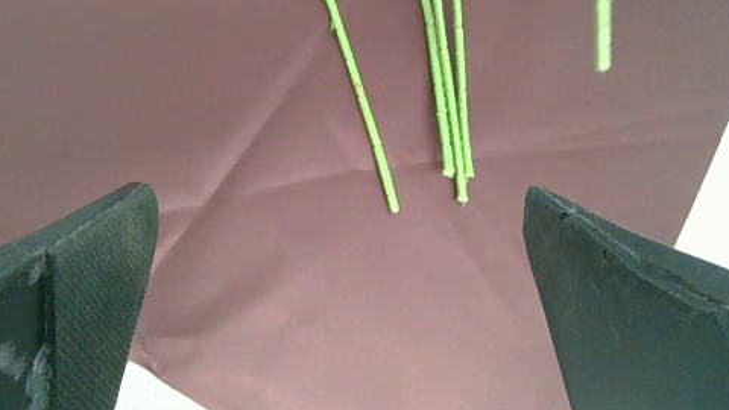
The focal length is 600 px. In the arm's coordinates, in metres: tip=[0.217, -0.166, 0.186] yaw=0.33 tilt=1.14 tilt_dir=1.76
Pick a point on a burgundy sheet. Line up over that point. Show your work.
Burgundy sheet: pixel (90, 14)
Where the gripper would land: (239, 237)
Offset right in the image ≈ -0.085 m
Offset up in the image ≈ 0.114 m
Image right, in the arm's axes = (cos(yaw), sin(yaw)) = (cos(0.33), sin(0.33)) = (0.946, 0.324)
Image up, in the arm's axes = (-sin(yaw), cos(yaw)) = (-0.324, 0.946)
Move = offset right × image right + offset up × image up = -0.085 × (0.946, 0.324) + 0.114 × (-0.324, 0.946) = (-0.117, 0.080) m
Target = tip + move = (0.217, -0.166) + (-0.117, 0.080) = (0.100, -0.086) m
Length of the move = √((-0.117)² + 0.080²) = 0.142 m
Lined up before the move (within 0.02 m)? 0.142 ≥ 0.02, so no
